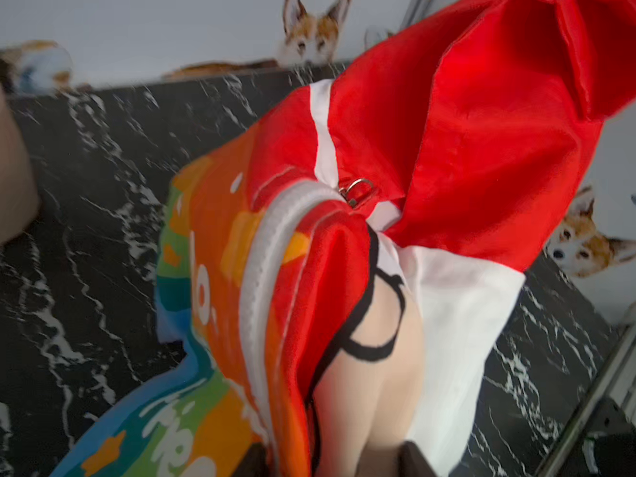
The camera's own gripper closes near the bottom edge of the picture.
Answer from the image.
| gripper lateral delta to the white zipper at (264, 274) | Left 1.9 cm |
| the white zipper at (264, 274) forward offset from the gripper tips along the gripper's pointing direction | 1.4 cm |
